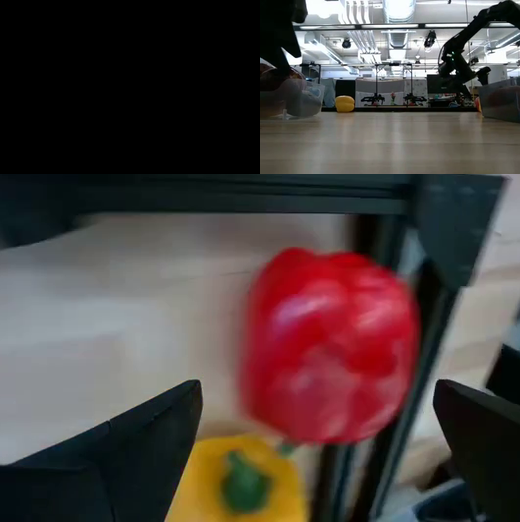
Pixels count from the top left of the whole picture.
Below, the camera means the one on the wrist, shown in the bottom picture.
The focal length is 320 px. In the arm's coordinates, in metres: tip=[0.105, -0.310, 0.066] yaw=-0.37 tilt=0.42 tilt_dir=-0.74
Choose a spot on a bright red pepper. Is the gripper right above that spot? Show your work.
Bright red pepper: pixel (327, 345)
Going straight down, the gripper lands at: (307, 374)
Offset right in the image ≈ 0.009 m
Offset up in the image ≈ 0.011 m
Image right, in the arm's axes = (cos(yaw), sin(yaw)) = (cos(-0.37), sin(-0.37)) = (0.932, -0.362)
Image up, in the arm's axes = (-sin(yaw), cos(yaw)) = (0.362, 0.932)
Move = offset right * image right + offset up * image up = 0.009 * (0.932, -0.362) + 0.011 * (0.362, 0.932) = (0.012, 0.007) m
Goal = tip + move = (0.105, -0.310) + (0.012, 0.007) = (0.117, -0.303) m
Length of the move = sqrt(0.012^2 + 0.007^2) = 0.014 m
Lined up (within 0.02 m)? 0.014 < 0.02, so yes
